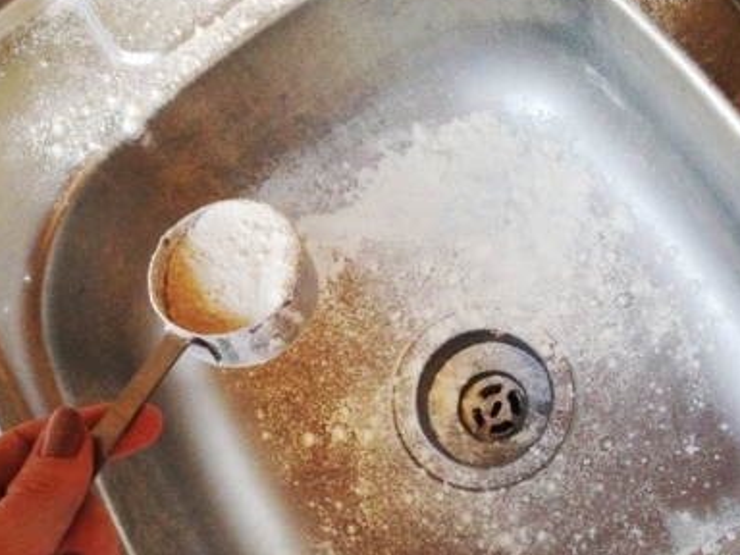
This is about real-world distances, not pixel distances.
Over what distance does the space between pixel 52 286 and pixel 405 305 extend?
28 cm

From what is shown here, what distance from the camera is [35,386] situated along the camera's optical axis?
2.57 feet

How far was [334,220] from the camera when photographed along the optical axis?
89 centimetres

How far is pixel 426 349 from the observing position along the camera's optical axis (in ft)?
2.85

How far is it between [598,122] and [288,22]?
0.26 metres

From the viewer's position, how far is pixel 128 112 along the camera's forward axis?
2.64ft

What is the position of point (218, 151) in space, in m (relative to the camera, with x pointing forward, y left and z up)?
(0.86, 0.12, 0.10)

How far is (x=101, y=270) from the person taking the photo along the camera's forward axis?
840 mm

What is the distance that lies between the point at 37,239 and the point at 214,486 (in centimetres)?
24

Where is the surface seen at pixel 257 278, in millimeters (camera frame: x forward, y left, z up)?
(778, 83, -1)

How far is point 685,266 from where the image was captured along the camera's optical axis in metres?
0.83

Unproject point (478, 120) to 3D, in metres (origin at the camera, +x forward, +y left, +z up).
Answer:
(0.89, -0.09, 0.13)

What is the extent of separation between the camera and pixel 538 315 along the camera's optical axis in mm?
863

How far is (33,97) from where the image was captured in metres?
0.82

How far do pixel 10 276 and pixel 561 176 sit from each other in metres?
0.44

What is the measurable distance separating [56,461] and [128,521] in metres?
0.18

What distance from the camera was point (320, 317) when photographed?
874mm

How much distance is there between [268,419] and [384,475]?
106 mm
